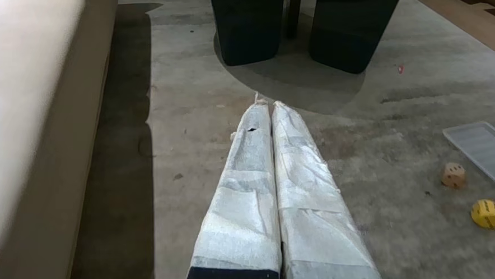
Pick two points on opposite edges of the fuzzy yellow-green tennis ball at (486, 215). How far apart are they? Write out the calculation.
True size ≈ 6.9 cm
Endpoints: (486, 200), (486, 228)
Size in the image = 228 − 200 = 28 px
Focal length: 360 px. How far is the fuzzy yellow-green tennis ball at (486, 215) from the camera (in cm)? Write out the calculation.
Distance from the camera = focal length × true size / size in the image = 360 × 6.9 / 28 = 88.7 cm
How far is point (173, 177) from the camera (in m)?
1.01
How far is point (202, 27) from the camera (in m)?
1.74
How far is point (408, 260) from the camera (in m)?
0.83
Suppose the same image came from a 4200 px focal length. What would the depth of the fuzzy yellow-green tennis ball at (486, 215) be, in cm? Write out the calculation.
Distance from the camera = focal length × true size / size in the image = 4200 × 6.9 / 28 = 1035.0 cm
